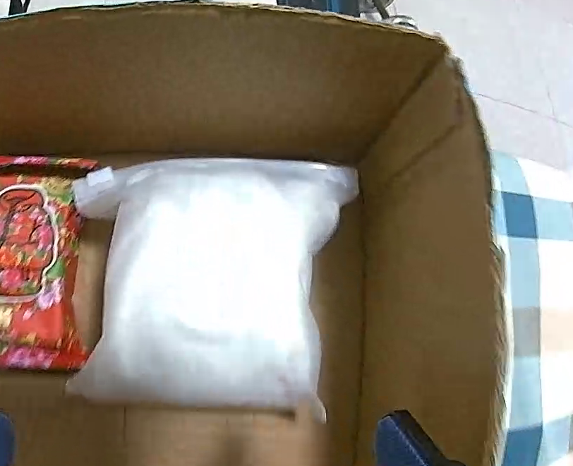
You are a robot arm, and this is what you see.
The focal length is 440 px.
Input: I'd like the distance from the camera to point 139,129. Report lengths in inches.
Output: 7.5 in.
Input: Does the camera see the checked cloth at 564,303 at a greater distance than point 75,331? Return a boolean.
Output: True
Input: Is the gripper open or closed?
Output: The gripper looks open, with its two dark tips wide apart at the bottom corners.
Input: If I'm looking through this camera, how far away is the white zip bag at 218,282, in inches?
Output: 6.1 in.
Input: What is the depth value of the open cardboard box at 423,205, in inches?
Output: 6.7 in.
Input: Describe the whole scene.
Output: The camera looks down into an open cardboard box holding a plump white zip-top bag and, at the left edge, a red packet with a colourful flowery pattern. A blue and white checked cloth lies to the right of the box, with a pale floor beyond it. Dark gripper tips show at the bottom corners.
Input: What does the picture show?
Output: It shows a full white zip-top bag and a red patterned packet inside an open cardboard box, beside a checked cloth.
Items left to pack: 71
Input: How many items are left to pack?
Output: 71 items
